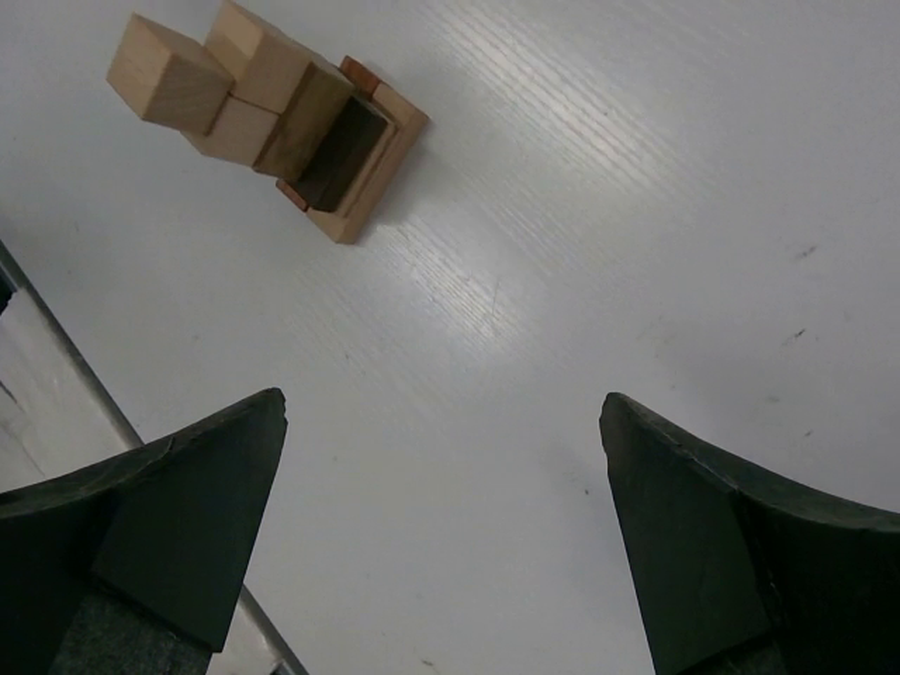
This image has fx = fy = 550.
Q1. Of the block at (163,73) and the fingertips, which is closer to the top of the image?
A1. The block at (163,73)

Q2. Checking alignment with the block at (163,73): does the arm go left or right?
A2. Left

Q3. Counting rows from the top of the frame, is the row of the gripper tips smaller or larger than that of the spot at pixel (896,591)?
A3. Smaller

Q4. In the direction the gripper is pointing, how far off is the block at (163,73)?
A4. 12.8 cm

